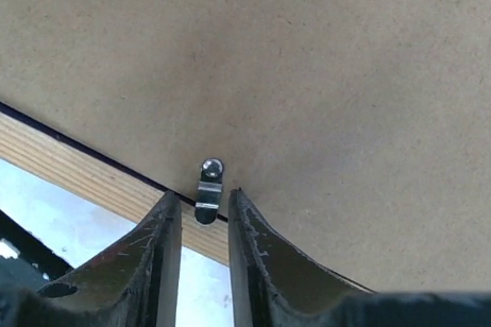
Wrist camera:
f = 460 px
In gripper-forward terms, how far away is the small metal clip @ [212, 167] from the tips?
1.0 cm
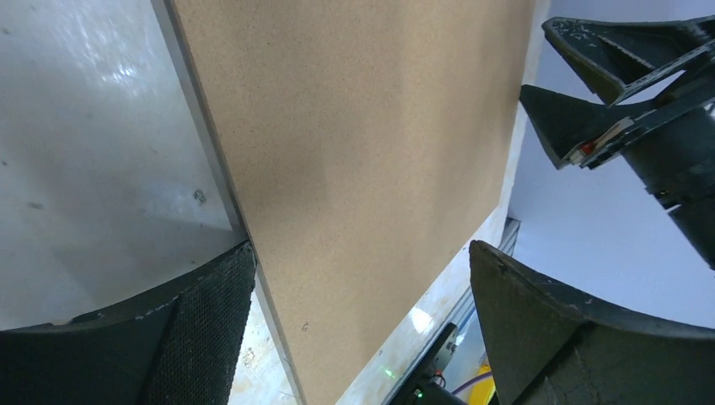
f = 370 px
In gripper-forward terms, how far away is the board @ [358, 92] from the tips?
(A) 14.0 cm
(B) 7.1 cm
B
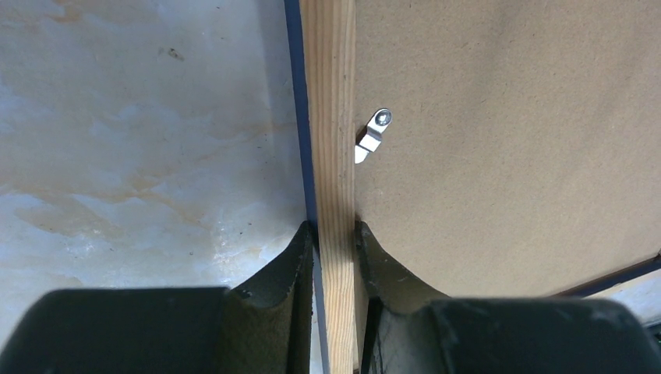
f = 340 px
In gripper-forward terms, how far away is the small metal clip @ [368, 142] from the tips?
1.6 cm
